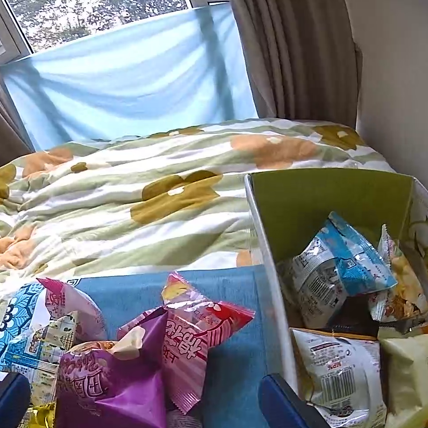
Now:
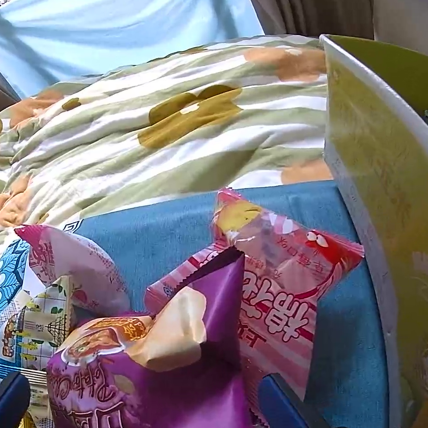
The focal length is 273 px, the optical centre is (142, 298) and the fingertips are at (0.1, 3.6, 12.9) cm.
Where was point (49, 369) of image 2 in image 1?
[62, 359]
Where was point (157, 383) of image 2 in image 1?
[117, 365]
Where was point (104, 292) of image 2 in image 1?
[93, 328]
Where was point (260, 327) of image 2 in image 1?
[175, 351]
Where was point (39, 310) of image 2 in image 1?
[57, 328]
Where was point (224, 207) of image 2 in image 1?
[169, 285]
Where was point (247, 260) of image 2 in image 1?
[170, 314]
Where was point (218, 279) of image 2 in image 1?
[153, 322]
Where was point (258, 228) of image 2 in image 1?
[181, 299]
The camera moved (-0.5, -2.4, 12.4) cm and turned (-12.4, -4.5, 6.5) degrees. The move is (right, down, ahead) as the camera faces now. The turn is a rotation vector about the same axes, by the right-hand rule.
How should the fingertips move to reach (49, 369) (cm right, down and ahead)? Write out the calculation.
In image 1: (62, 359)
Lens distortion: small
Without the rotation = (62, 359) rotated by (12.4, 4.5, -6.5) degrees = (90, 305)
Disparity in y = 305 - 369 = -64 px
Pixels from centre = 305 - 298 = 7 px
Depth = (focal length × move down - pixels from centre × move ahead) / disparity = (273 × (-2.4) - 7 × 12.4) / (-64) = (-655.2 - 86.8) / (-64) = -742 / (-64) = 11.6 cm
Right of the camera ≈ -4.3 cm
Down from the camera ≈ 3.2 cm
From the fingertips = (right, down, depth) - fingertips = (-4.3, 3.2, 11.6) - (0.1, 3.6, 12.9) = (-4.4, -0.4, -1.3) cm
Between the fingers? maybe
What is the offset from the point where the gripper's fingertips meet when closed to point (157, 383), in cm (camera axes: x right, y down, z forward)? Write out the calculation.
In image 1: (117, 365)
Lens distortion: small
Without the rotation = (117, 365) rotated by (12.4, 4.5, -6.5) degrees = (143, 306)
Disparity in y = 306 - 383 = -77 px
Pixels from centre = 306 - 298 = 8 px
Depth = (focal length × move down - pixels from centre × move ahead) / disparity = (273 × (-2.4) - 8 × 12.4) / (-77) = (-655.2 - 99.2) / (-77) = -754.4 / (-77) = 9.8 cm
Right of the camera ≈ 0.5 cm
Down from the camera ≈ 3.2 cm
From the fingertips = (right, down, depth) - fingertips = (0.5, 3.2, 9.8) - (0.1, 3.6, 12.9) = (0.4, -0.4, -3.1) cm
Between the fingers? maybe
